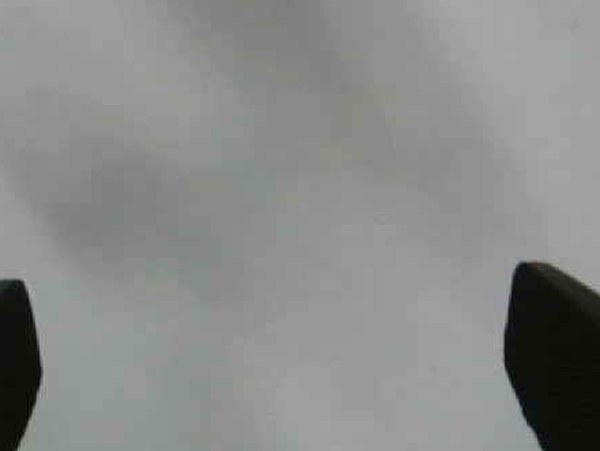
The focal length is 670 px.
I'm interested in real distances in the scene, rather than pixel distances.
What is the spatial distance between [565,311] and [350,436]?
0.147m

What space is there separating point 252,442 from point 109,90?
0.126 m

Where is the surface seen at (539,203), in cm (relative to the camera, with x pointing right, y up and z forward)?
(8.1, 0.8, 23.3)

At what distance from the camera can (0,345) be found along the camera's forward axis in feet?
0.349

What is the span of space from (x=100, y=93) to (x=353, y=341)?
11.8 centimetres

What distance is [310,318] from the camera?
0.229m

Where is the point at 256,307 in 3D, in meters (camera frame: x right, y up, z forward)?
(-0.015, -0.027, 0.227)

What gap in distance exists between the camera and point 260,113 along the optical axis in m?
0.219

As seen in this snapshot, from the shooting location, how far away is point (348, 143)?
0.223 meters

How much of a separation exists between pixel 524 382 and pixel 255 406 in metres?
0.128

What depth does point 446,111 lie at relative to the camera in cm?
22.6

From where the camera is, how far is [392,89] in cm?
22.3

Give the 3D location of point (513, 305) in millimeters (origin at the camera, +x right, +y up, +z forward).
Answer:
(38, -14, 123)

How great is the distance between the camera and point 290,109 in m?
0.220

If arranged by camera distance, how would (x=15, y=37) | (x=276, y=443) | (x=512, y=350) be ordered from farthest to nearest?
1. (x=276, y=443)
2. (x=15, y=37)
3. (x=512, y=350)

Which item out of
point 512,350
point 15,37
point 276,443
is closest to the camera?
point 512,350

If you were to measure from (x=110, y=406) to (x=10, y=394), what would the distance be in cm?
12.1

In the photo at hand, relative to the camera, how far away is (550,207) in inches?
9.20

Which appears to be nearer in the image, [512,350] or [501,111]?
[512,350]

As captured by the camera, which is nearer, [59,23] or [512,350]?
[512,350]

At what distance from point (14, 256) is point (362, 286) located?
0.115 metres

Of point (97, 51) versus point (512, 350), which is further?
point (97, 51)

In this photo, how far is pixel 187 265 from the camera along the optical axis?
222 mm
